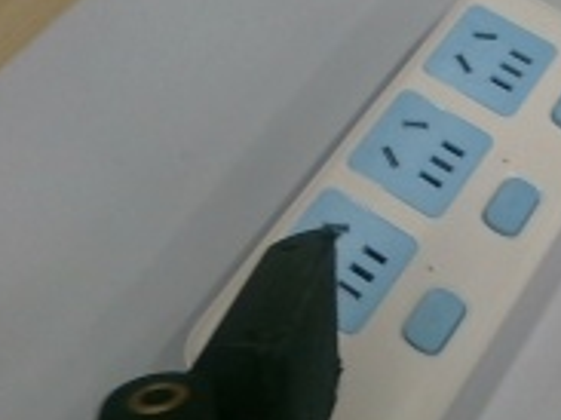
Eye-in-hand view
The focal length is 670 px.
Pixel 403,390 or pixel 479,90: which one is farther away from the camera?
Pixel 479,90
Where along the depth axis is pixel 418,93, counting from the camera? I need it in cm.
Approximately 20.9cm
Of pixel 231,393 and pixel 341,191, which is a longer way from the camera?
Pixel 341,191
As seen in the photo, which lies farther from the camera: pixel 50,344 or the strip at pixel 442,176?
Pixel 50,344
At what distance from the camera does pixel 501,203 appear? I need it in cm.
Approximately 18.9cm
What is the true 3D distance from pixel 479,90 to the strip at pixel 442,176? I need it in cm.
Approximately 3.3cm
